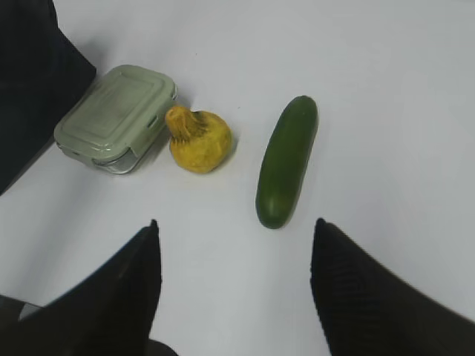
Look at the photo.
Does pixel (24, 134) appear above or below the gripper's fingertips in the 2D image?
above
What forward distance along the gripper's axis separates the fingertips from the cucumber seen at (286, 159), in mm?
approx. 259 millimeters
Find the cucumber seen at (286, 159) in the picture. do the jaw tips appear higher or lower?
lower
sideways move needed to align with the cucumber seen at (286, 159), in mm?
60 millimeters right
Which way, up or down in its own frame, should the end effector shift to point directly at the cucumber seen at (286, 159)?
down
